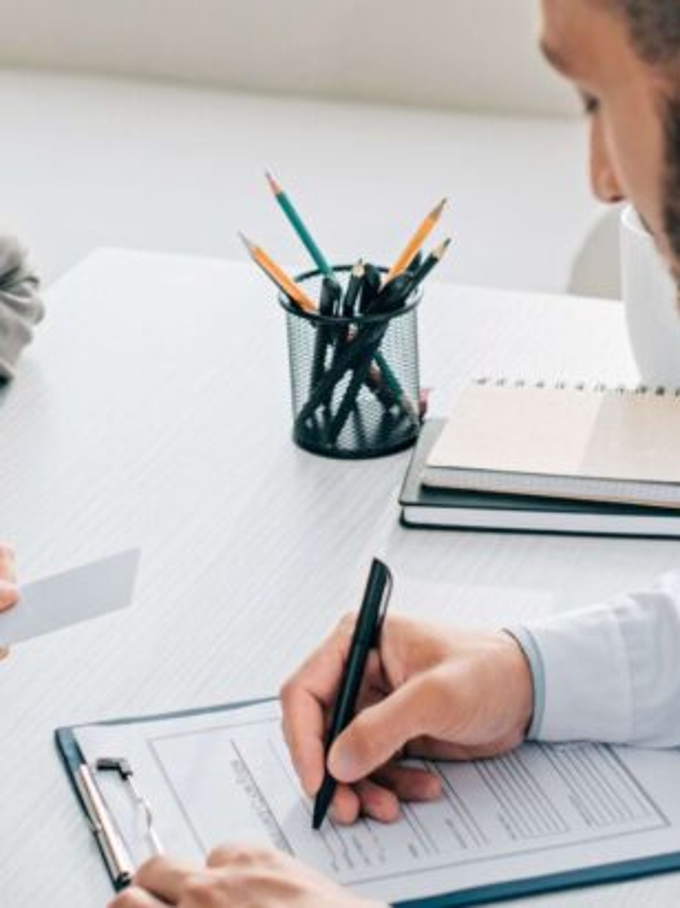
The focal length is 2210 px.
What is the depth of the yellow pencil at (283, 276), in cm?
148.4
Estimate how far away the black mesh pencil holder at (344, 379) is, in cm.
148.7
